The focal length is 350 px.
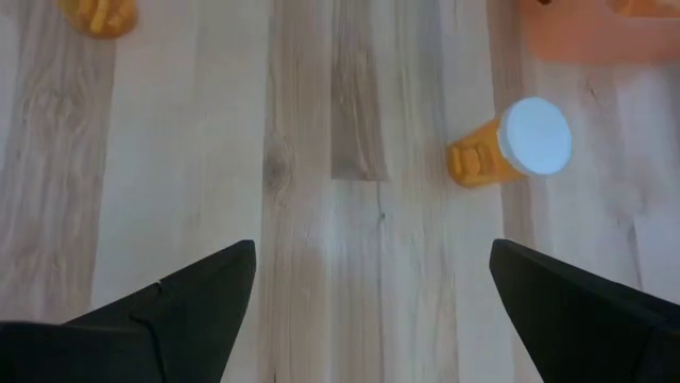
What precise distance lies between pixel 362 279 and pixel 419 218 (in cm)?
5.8

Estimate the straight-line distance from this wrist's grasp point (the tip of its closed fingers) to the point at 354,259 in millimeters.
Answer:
115

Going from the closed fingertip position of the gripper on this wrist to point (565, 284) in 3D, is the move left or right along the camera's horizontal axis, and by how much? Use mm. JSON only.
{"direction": "right", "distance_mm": 38}

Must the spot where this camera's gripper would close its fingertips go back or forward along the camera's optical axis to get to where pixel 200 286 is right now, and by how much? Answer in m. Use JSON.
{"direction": "back", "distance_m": 0.036}

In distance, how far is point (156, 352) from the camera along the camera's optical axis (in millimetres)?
60

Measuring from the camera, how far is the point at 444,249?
0.24 metres

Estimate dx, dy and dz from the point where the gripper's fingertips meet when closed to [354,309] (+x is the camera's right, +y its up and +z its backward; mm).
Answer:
(-3, -55, -108)

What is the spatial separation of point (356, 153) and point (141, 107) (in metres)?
0.14

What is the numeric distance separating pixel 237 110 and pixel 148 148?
2.25 inches

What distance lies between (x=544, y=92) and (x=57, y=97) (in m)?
0.35

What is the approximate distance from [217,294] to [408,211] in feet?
0.57

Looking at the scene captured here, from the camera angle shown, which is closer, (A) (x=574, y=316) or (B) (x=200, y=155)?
(A) (x=574, y=316)

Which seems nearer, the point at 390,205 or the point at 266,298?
the point at 266,298

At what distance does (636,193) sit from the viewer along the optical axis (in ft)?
0.97

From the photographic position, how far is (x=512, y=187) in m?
0.26

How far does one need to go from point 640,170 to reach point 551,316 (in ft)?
1.03

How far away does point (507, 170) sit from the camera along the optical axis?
0.20 meters

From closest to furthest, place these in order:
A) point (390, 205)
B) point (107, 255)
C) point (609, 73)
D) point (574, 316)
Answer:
point (574, 316)
point (107, 255)
point (390, 205)
point (609, 73)

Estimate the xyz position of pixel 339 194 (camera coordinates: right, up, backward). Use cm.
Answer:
(-0.1, -0.1, -22.6)

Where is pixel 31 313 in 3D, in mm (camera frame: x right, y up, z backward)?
(-159, -62, -174)

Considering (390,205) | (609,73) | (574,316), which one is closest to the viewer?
(574,316)

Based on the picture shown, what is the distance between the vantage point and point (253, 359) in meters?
0.20

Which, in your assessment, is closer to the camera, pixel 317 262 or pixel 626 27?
pixel 317 262

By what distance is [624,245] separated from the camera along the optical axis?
0.28 m

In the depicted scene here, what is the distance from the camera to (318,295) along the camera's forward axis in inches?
8.37

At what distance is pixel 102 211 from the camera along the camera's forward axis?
0.621 feet

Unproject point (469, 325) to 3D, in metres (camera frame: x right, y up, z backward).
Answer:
(0.088, -0.091, -0.236)
